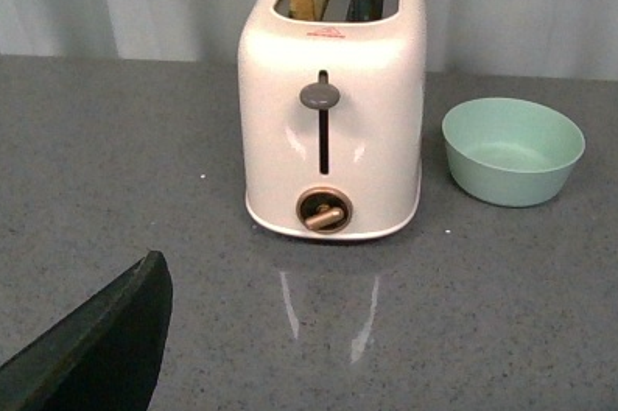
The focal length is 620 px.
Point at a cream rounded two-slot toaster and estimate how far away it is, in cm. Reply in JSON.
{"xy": [332, 87], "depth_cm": 37.4}
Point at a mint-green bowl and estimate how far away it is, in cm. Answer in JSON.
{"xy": [516, 150], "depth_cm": 57.0}
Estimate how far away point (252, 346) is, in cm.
38.5
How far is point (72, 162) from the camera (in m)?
0.554
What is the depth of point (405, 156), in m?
0.426
